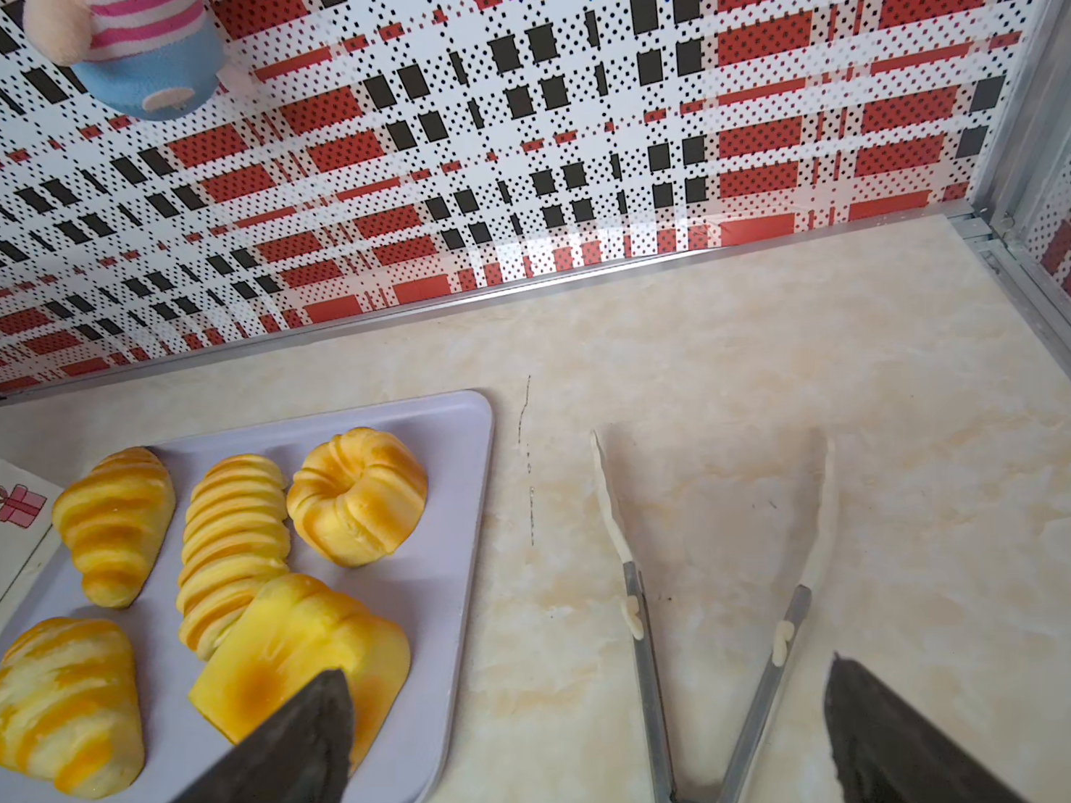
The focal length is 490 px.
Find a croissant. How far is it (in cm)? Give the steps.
Pixel: (111, 514)
Edge pixels: (95, 465), (147, 579)
Size in pixels = sqrt((147 - 95)^2 + (579 - 465)^2) = 125 px
Real size ≈ 10.4 cm
Depth = focal length * real size / size in pixels = 490 * 10.4 / 125 = 40.8 cm
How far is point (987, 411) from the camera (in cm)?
30.5
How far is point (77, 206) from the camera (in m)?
0.473
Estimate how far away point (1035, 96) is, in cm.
37.1
